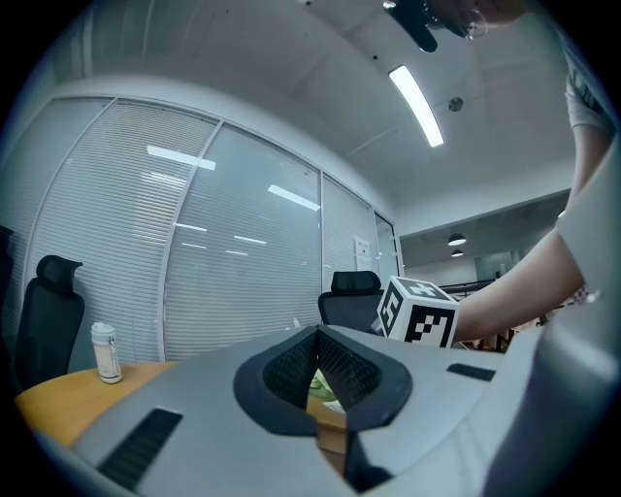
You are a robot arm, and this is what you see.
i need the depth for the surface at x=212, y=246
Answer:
0.754 m.
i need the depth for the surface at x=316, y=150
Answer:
1.580 m.
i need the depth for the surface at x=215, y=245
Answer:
0.766 m.
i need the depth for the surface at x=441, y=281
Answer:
4.689 m.
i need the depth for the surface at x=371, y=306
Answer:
0.906 m.
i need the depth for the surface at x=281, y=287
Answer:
0.981 m.
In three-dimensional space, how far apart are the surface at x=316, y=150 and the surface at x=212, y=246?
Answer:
1.573 m.
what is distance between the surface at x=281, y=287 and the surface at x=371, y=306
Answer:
0.619 m.
